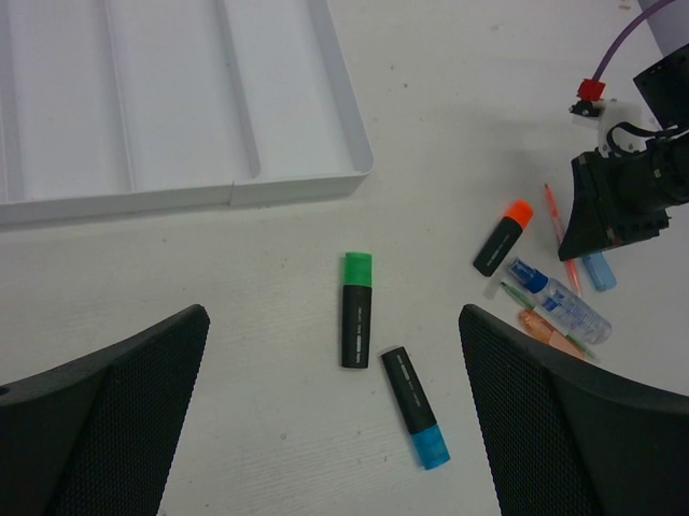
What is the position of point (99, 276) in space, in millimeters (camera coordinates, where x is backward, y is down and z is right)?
(-326, 12, -197)

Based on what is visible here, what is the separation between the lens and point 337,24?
19.11 inches

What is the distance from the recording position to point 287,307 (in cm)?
37.0

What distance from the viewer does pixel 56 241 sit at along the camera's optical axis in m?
0.323

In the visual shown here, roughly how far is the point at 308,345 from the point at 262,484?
113mm

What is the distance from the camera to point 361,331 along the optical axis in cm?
37.0

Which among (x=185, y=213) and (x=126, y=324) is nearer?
(x=126, y=324)

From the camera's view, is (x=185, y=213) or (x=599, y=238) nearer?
(x=185, y=213)

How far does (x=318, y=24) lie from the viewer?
464mm

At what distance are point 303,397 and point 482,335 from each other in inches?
10.19

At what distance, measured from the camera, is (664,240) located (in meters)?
0.570

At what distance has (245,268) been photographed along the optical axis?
0.367 metres

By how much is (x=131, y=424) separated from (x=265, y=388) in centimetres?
25.6

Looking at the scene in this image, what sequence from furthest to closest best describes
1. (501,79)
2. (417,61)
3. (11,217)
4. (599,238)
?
(501,79) > (417,61) > (599,238) > (11,217)

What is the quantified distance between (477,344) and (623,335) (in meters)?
0.469

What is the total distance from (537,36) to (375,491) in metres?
0.637

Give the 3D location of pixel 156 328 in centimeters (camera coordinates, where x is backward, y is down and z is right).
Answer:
(-11.8, 1.9, -5.5)

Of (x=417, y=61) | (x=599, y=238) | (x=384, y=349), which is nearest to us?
(x=384, y=349)

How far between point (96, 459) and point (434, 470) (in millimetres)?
344

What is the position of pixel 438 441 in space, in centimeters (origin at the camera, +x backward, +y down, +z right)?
(-36.4, 15.7, 7.6)

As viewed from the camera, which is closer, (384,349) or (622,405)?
(622,405)

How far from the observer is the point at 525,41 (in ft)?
1.954

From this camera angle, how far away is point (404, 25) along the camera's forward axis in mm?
522
